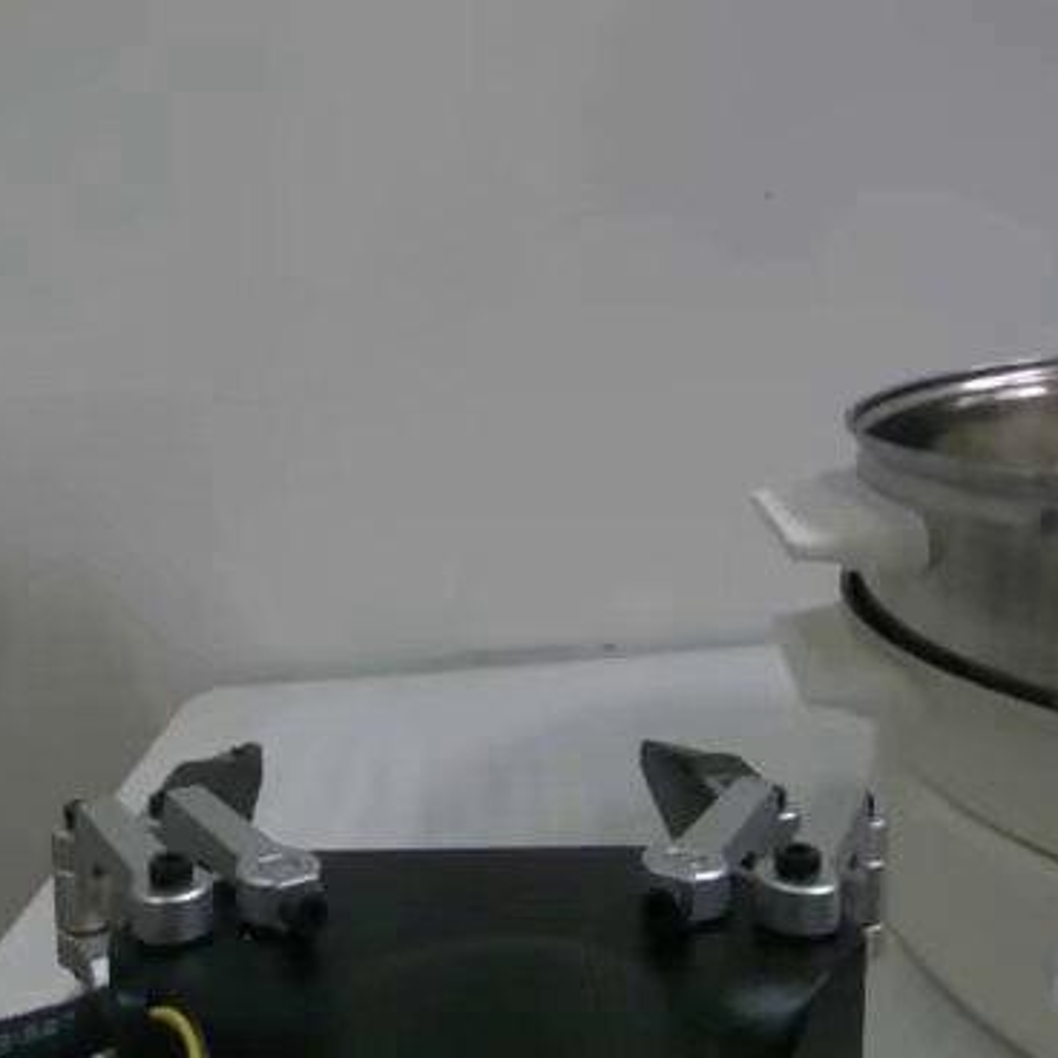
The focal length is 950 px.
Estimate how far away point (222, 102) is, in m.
0.678
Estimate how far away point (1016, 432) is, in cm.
44.1
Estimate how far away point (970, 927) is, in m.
0.327
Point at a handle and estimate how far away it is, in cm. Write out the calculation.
Pixel: (846, 527)
Edge pixels: (766, 520), (921, 520)
Apparent size = 921 - 766 = 155 px
Actual size ≈ 5.4 cm
Depth = focal length * actual size / apparent size = 950 * 5.4 / 155 = 33.1 cm
